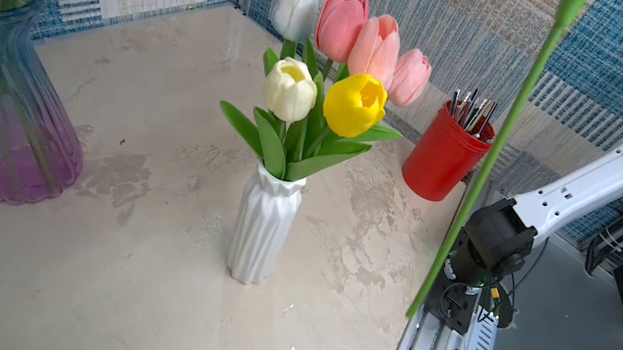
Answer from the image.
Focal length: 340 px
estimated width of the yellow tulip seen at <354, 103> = 41mm
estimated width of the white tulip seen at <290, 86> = 33mm
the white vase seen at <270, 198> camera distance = 325mm
